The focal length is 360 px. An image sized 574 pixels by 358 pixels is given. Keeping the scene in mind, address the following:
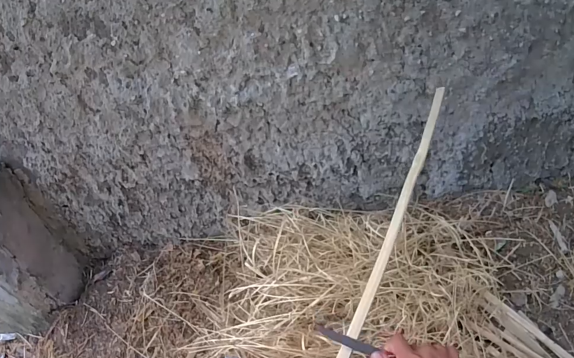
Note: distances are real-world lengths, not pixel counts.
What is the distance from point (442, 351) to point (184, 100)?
775 mm

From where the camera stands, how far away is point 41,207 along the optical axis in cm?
101.1

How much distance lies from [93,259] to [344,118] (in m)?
1.032

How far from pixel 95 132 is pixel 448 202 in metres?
1.084

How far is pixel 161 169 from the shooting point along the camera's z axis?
1.016 metres

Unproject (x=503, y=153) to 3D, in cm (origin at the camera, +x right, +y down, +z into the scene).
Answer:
(69.2, -11.1, 102.3)

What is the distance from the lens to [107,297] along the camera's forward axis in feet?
3.522

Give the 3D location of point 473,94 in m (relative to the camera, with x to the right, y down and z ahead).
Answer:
(0.499, -0.251, 0.879)

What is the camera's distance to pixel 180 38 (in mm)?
776

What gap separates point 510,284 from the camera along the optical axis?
889mm

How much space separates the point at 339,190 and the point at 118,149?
0.653 m

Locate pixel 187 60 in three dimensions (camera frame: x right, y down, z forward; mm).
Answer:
(-232, -287, 807)

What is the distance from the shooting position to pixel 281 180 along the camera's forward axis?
1.055 meters

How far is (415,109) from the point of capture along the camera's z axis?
35.94 inches

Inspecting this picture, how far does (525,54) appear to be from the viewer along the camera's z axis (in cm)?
79.1

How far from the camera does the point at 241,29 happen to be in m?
0.774
